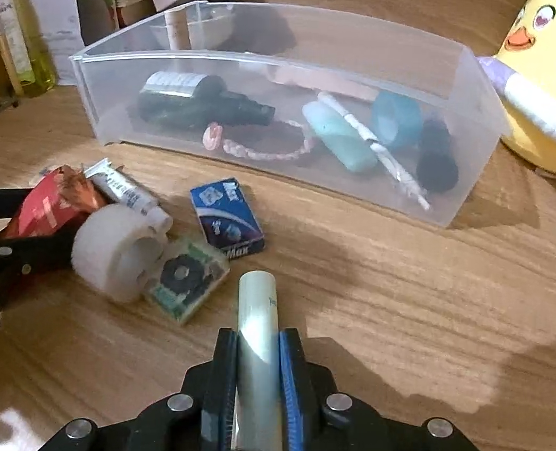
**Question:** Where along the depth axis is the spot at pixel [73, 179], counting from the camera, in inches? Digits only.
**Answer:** 6.3

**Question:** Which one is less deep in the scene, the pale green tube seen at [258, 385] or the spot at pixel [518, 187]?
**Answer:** pale green tube seen at [258, 385]

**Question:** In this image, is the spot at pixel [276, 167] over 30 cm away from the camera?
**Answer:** No.

